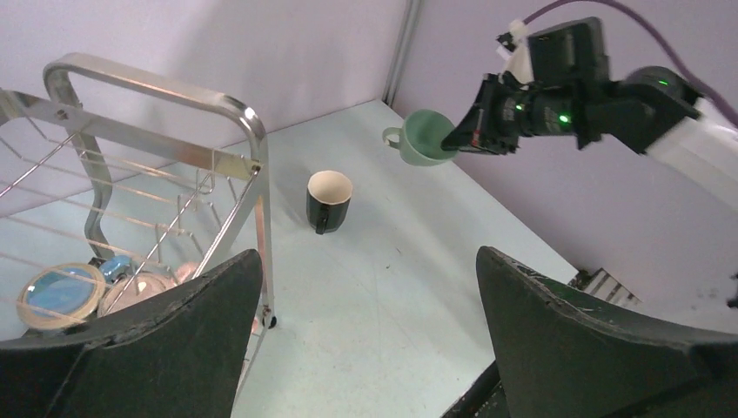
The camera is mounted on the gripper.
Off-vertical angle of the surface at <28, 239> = 90°
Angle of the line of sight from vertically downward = 41°
